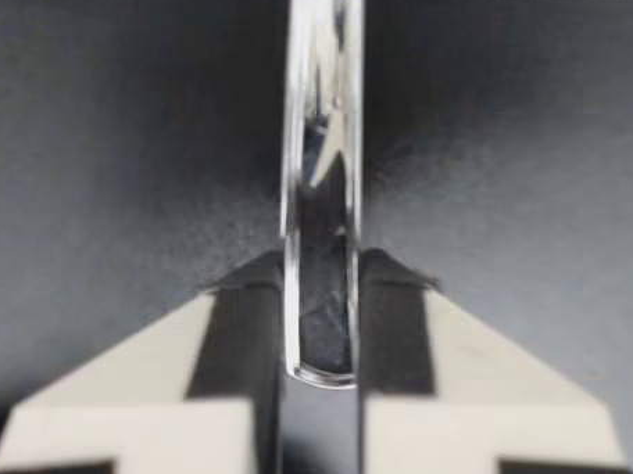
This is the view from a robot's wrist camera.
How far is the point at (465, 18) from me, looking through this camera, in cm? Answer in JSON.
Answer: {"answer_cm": 16.5}
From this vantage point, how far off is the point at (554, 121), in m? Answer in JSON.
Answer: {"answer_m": 0.170}
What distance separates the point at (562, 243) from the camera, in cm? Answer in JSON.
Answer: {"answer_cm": 17.7}
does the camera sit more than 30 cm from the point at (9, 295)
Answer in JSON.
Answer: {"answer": false}
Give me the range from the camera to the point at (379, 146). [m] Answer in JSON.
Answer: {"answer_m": 0.172}
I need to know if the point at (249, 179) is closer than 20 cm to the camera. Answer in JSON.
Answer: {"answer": true}
